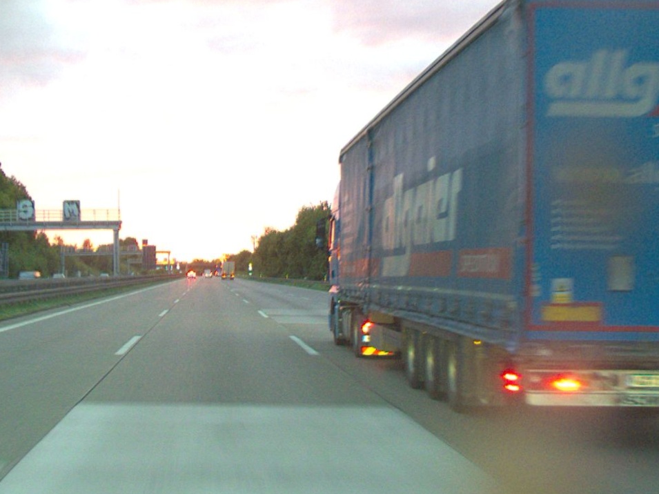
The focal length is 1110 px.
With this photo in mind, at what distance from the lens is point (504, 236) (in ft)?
35.9

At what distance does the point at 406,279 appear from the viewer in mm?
15996

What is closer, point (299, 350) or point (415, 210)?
point (415, 210)

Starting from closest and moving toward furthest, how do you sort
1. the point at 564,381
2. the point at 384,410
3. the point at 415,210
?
1. the point at 564,381
2. the point at 384,410
3. the point at 415,210

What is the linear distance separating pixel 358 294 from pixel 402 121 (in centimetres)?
484

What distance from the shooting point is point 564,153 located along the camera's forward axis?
9.03 m

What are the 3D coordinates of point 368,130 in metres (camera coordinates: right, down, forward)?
(0.68, -1.93, 19.63)

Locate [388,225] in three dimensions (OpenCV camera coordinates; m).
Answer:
(0.91, -0.31, 17.56)

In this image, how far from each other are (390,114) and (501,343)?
6885 mm

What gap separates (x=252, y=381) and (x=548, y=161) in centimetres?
697

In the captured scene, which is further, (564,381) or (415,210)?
(415,210)

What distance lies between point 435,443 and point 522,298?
1.45 meters

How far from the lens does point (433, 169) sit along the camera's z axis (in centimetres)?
1410

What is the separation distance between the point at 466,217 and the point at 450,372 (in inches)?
77.2

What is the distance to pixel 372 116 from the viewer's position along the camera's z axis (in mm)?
18888

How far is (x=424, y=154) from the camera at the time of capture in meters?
14.8

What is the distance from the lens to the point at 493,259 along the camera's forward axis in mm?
11272

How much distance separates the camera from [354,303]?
22.9 metres

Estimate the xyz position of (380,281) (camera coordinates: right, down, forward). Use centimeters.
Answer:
(81, 52, 1796)

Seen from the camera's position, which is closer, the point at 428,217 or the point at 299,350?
the point at 428,217

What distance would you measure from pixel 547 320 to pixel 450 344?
14.2 ft

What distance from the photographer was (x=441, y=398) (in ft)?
45.3

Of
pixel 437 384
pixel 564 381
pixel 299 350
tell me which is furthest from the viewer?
pixel 299 350
